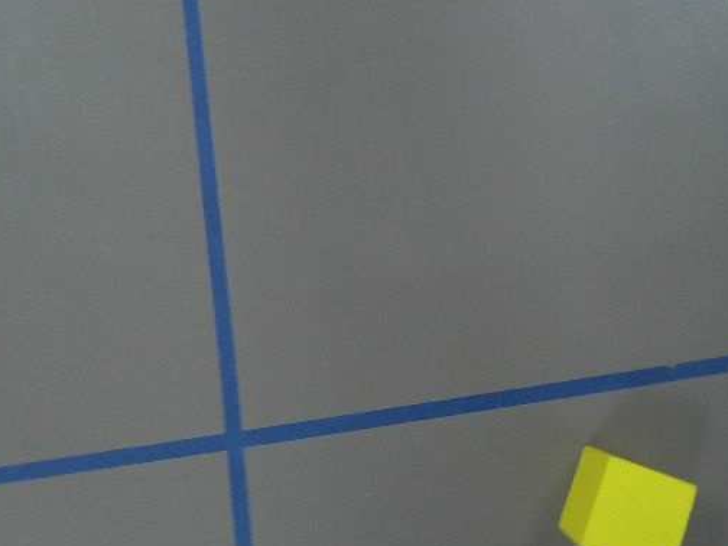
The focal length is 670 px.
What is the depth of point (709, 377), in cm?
41.0
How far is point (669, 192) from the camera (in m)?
0.42
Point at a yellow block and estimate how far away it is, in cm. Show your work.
Pixel: (626, 512)
Endpoints: (569, 492), (684, 533)
Apparent span = √((684 − 569)² + (533 − 492)²) = 122 px
Real span ≈ 6.3 cm
Distance from the camera = focal length × real span / apparent span = 670 × 6.3 / 122 = 34.6 cm
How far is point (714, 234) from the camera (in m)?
0.42
